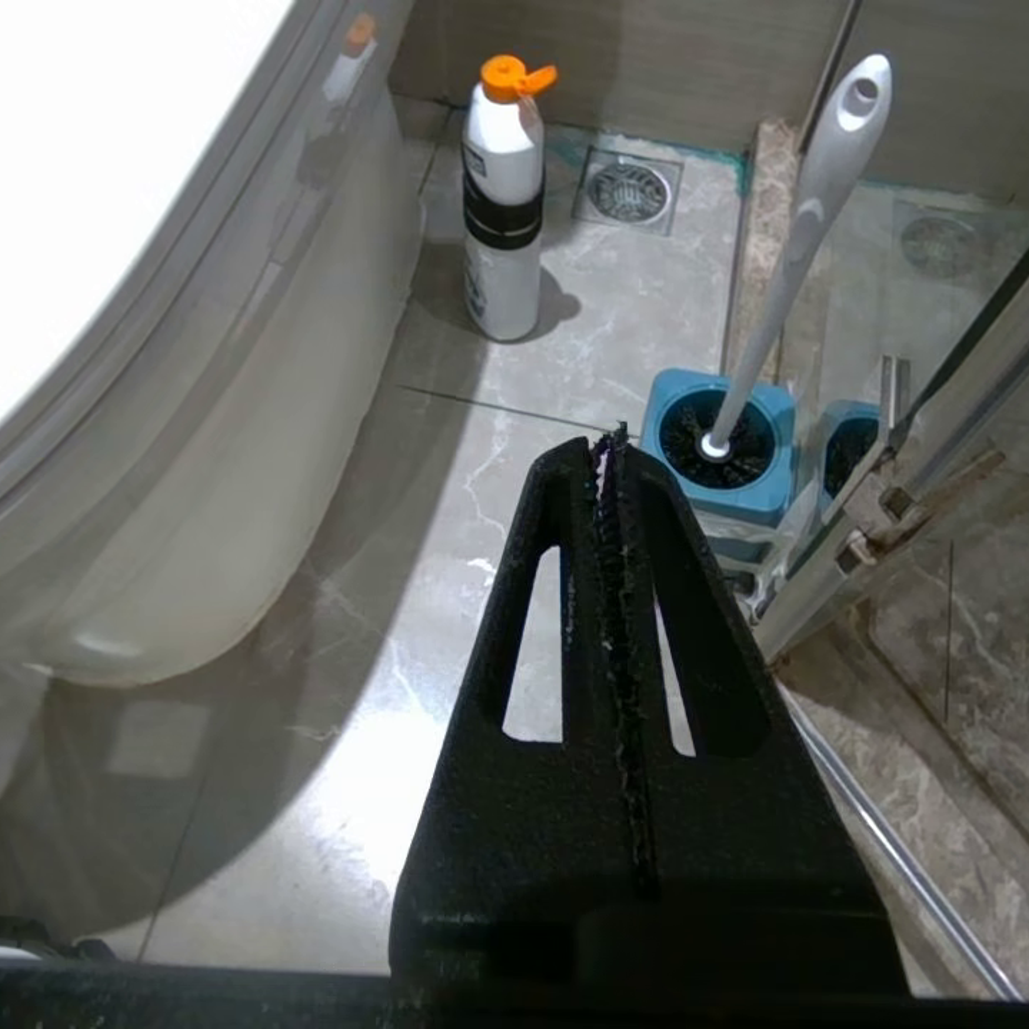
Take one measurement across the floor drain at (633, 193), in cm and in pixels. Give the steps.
Real size ≈ 7.7 cm
Edge pixels: (588, 184), (668, 201)
Size in pixels = √((668 − 588)² + (201 − 184)²) = 82 px
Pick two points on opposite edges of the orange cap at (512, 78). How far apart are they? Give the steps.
Real size ≈ 5.0 cm
Edge pixels: (482, 78), (556, 78)
Size in pixels = 556 − 482 = 74 px
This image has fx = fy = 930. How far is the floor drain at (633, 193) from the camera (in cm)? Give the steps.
Distance = focal length × real size ÷ size in pixels = 930 × 7.7 ÷ 82 = 87.3 cm
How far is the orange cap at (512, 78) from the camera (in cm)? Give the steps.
Distance = focal length × real size ÷ size in pixels = 930 × 5.0 ÷ 74 = 62.8 cm
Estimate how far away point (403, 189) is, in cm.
80.0
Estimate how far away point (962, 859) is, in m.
0.58
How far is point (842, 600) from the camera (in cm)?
51.7
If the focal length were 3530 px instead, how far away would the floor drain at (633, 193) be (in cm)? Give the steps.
Distance = focal length × real size ÷ size in pixels = 3530 × 7.7 ÷ 82 = 331.5 cm
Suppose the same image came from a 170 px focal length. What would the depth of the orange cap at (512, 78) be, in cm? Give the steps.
Distance = focal length × real size ÷ size in pixels = 170 × 5.0 ÷ 74 = 11.5 cm
